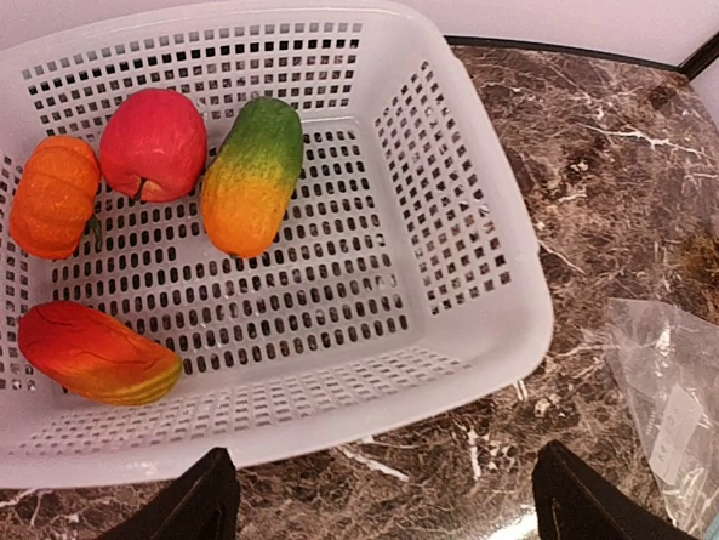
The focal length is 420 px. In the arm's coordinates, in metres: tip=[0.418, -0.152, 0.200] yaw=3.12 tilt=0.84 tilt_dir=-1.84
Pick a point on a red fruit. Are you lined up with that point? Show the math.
Red fruit: at (154, 136)
Spot straight below the gripper: (337, 447)
Gap right in the picture ≈ -0.113 m
Gap up in the picture ≈ 0.163 m
Picture right, in the arm's axes = (cos(yaw), sin(yaw)) = (cos(3.12), sin(3.12)) = (-1.000, 0.022)
Picture up, in the arm's axes = (-sin(yaw), cos(yaw)) = (-0.022, -1.000)
Move = gap right × picture right + gap up × picture up = -0.113 × (-1.000, 0.022) + 0.163 × (-0.022, -1.000) = (0.109, -0.165) m
New position = tip + move = (0.418, -0.152) + (0.109, -0.165) = (0.527, -0.317) m
Distance to move = √(0.109² + (-0.165)²) = 0.198 m
Lined up (within 0.02 m)? 0.198 ≥ 0.02, so no
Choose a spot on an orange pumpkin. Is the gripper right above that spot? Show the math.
Orange pumpkin: at (52, 209)
Spot straight below the gripper: (337, 447)
Gap right in the picture ≈ -0.169 m
Gap up in the picture ≈ 0.112 m
Picture right, in the arm's axes = (cos(yaw), sin(yaw)) = (cos(3.12), sin(3.12)) = (-1.000, 0.022)
Picture up, in the arm's axes = (-sin(yaw), cos(yaw)) = (-0.022, -1.000)
Move = gap right × picture right + gap up × picture up = -0.169 × (-1.000, 0.022) + 0.112 × (-0.022, -1.000) = (0.167, -0.116) m
New position = tip + move = (0.418, -0.152) + (0.167, -0.116) = (0.585, -0.268) m
Distance to move = √(0.167² + (-0.116)²) = 0.203 m
Lined up (within 0.02 m)? 0.203 ≥ 0.02, so no
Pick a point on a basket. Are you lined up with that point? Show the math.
Basket: at (394, 303)
Spot straight below the gripper: (337, 447)
Gap right in the picture ≈ 0.056 m
Gap up in the picture ≈ 0.092 m
Picture right, in the arm's axes = (cos(yaw), sin(yaw)) = (cos(3.12), sin(3.12)) = (-1.000, 0.022)
Picture up, in the arm's axes = (-sin(yaw), cos(yaw)) = (-0.022, -1.000)
Move = gap right × picture right + gap up × picture up = 0.056 × (-1.000, 0.022) + 0.092 × (-0.022, -1.000) = (-0.058, -0.091) m
New position = tip + move = (0.418, -0.152) + (-0.058, -0.091) = (0.360, -0.243) m
Distance to move = √((-0.058)² + (-0.091)²) = 0.108 m
Lined up (within 0.02 m)? 0.108 ≥ 0.02, so no
